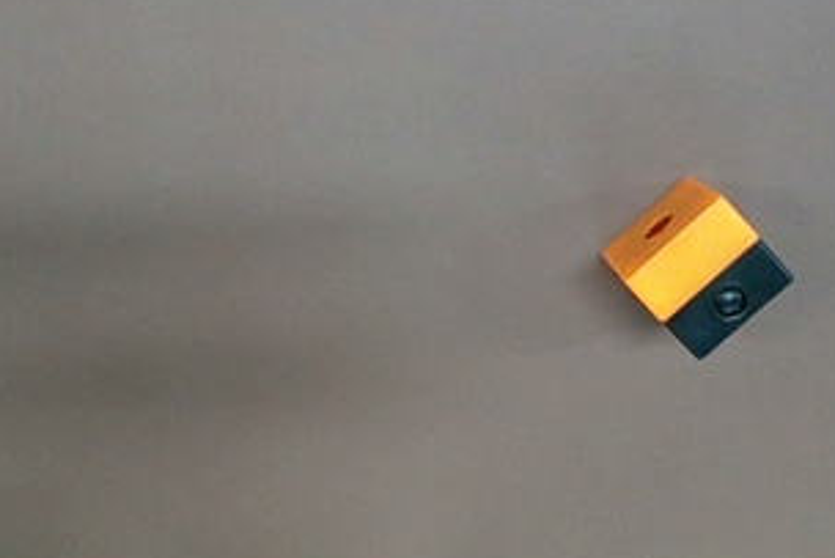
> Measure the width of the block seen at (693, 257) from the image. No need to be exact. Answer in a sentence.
The real width of the block seen at (693, 257) is roughly 7 centimeters.
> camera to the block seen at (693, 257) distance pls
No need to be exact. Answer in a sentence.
The camera is separated from the block seen at (693, 257) by 58 centimeters.
